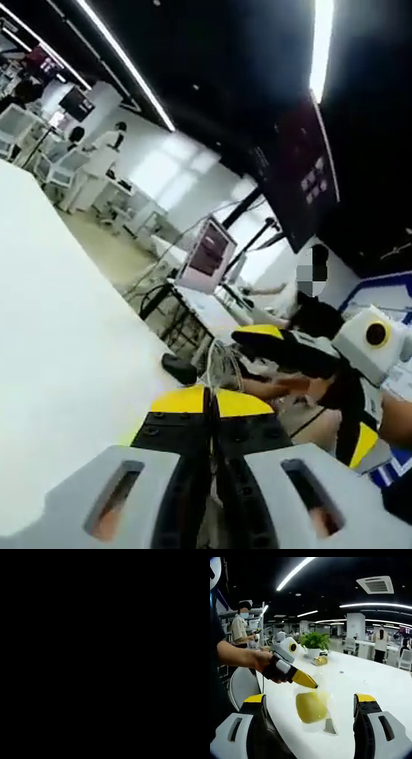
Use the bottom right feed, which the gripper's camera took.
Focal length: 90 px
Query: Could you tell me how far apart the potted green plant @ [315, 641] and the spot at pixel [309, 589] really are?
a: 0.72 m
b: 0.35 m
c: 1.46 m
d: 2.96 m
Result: d: 2.96 m
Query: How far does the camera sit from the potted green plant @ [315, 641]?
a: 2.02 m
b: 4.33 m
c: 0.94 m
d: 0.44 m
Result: c: 0.94 m
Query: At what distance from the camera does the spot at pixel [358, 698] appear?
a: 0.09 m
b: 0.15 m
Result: a: 0.09 m
